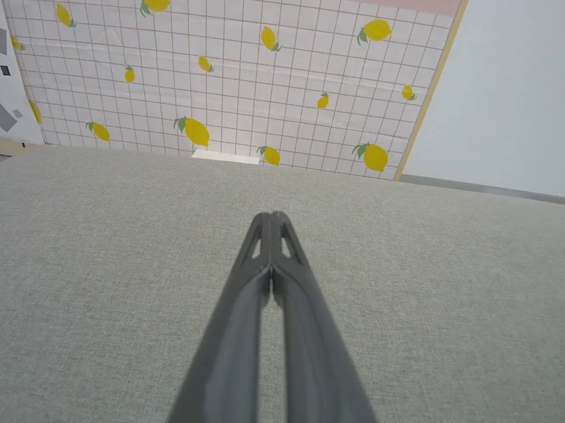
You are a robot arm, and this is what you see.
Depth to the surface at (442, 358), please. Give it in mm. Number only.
216
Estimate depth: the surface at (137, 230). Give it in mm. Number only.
277
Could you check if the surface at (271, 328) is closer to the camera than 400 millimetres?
Yes.
